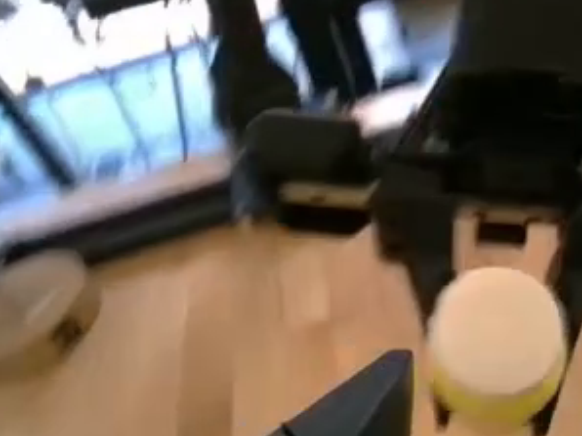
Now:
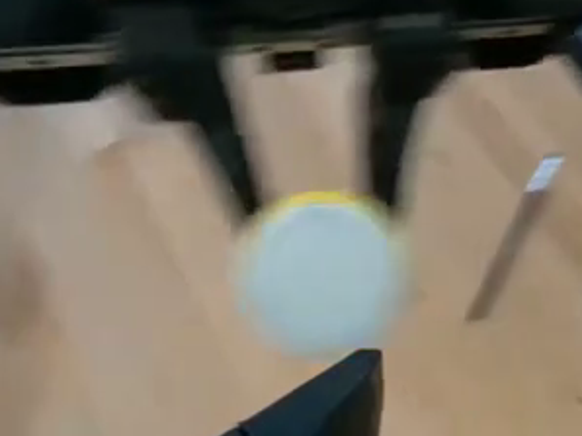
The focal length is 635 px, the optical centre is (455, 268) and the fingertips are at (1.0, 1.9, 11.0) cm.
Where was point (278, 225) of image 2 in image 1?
[468, 286]
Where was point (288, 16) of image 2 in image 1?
[509, 186]
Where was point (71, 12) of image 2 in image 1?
[349, 166]
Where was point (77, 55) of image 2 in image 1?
[347, 195]
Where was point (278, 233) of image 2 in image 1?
[466, 292]
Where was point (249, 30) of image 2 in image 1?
[475, 199]
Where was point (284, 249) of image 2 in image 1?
[468, 304]
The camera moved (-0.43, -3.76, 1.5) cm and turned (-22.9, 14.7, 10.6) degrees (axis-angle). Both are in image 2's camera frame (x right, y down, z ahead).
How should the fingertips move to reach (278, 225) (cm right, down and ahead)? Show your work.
In image 1: (468, 286)
Lens distortion: small
With the camera's turn undone = (468, 286) rotated by (22.9, -14.7, -10.6) degrees = (274, 31)
Shift in y = 31 − 225 = -194 px
Pixels from centre = 31 − 268 = -237 px
Depth = (focal length × move down − pixels from centre × move ahead) ÷ shift = (635 × (-3.76) − (-237) × 1.5) ÷ (-194) = (-2387.6 − (-355.5)) ÷ (-194) = -2032.1 ÷ (-194) = 10.5 cm
Right of the camera = (x − centre x) × depth ÷ focal length = (278 − 455) × 10.5 ÷ 635 = -2.9 cm
Down from the camera = (y − centre y) × depth ÷ focal length = (225 − 268) × 10.5 ÷ 635 = -0.7 cm
Offset = (right, down, depth) − fingertips = (-2.9, -0.7, 10.5) − (1.0, 1.9, 11.0) = (-3.9, -2.6, -0.5) cm
Is that point where the fingertips would close? no
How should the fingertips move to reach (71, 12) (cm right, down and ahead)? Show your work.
In image 1: (349, 166)
Lens distortion: small
With the camera's turn undone = (349, 166) rotated by (22.9, -14.7, -10.6) degrees = (84, -107)
Shift in y = -107 − 12 = -119 px
Pixels from centre = -107 − 268 = -375 px
Depth = (focal length × move down − pixels from centre × move ahead) ÷ shift = (635 × (-3.76) − (-375) × 1.5) ÷ (-119) = (-2387.6 − (-562.5)) ÷ (-119) = -1825.1 ÷ (-119) = 15.3 cm
Right of the camera = (x − centre x) × depth ÷ focal length = (71 − 455) × 15.3 ÷ 635 = -9.3 cm
Down from the camera = (y − centre y) × depth ÷ focal length = (12 − 268) × 15.3 ÷ 635 = -6.2 cm
Offset = (right, down, depth) − fingertips = (-9.3, -6.2, 15.3) − (1.0, 1.9, 11.0) = (-10.3, -8.1, 4.3) cm
Is that point where the fingertips would close? no
